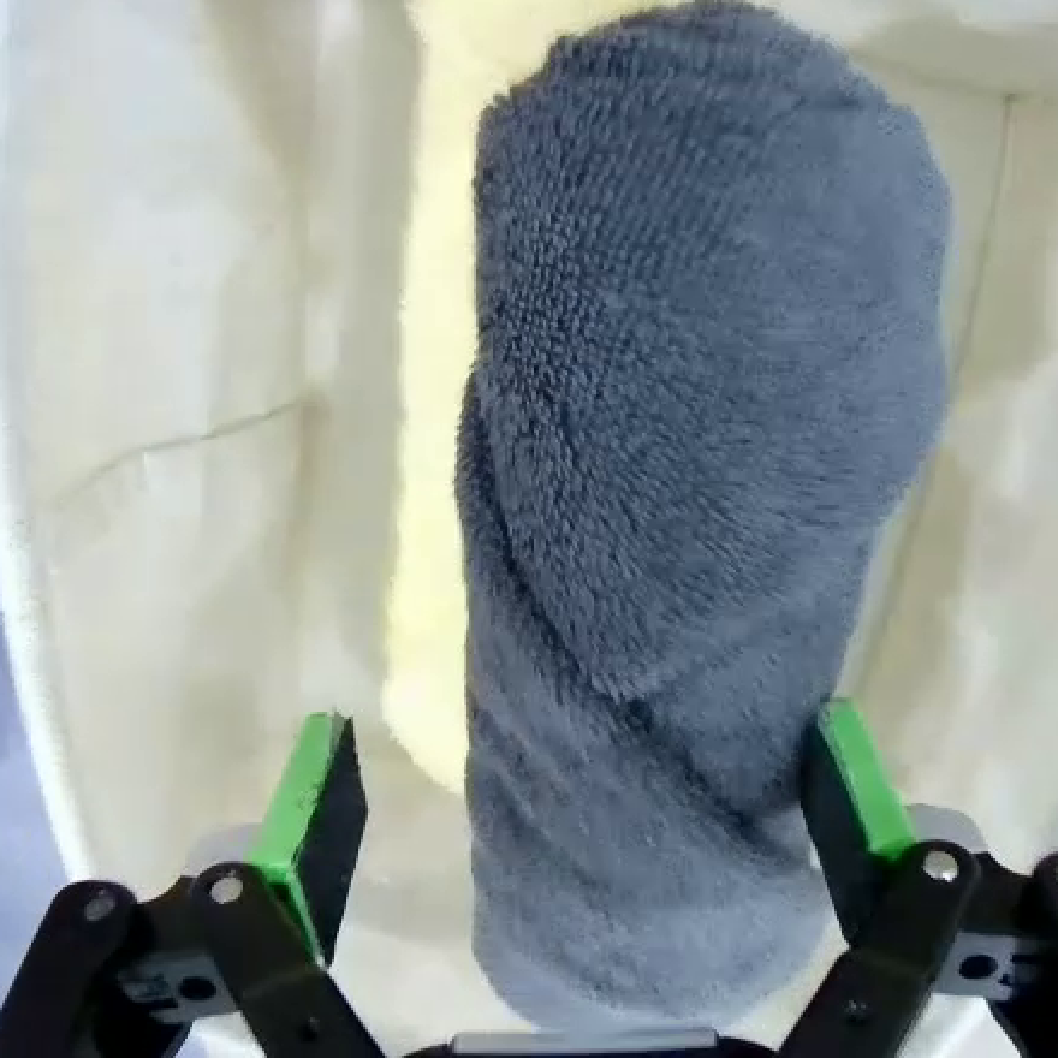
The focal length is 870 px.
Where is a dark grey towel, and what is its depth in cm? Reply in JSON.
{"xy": [705, 397], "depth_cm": 10.6}
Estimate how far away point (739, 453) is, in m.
0.108
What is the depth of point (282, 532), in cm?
25.7
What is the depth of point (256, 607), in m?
0.248
